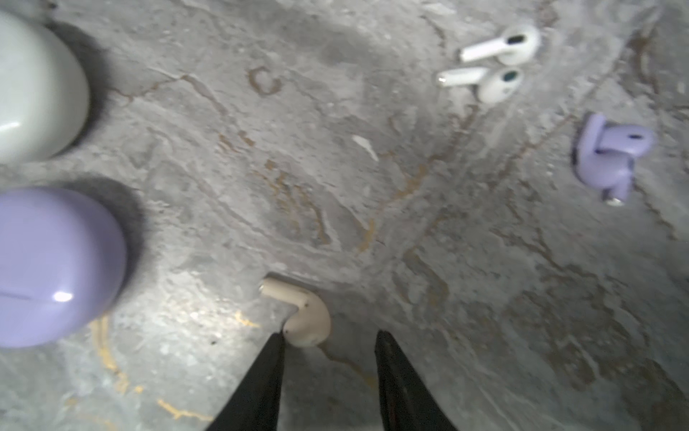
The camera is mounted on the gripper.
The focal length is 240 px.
the lavender earbud at column 612, row 156 distance from viewpoint (cm): 10.0
est. distance the surface at column 529, row 51 to the lavender earbud at column 612, row 156 (cm): 5.4
the loose cream earbud at column 301, row 320 distance from lens (cm): 9.9
the surface at column 125, row 27 camera depth (cm): 10.0
the surface at column 529, row 51 depth value (cm): 10.2
the surface at column 59, row 111 camera range (cm): 8.3
camera-to-surface at column 429, row 188 distance (cm): 10.6
3D dist the surface at column 59, row 111 to the loose cream earbud at column 301, row 320 (cm): 11.2
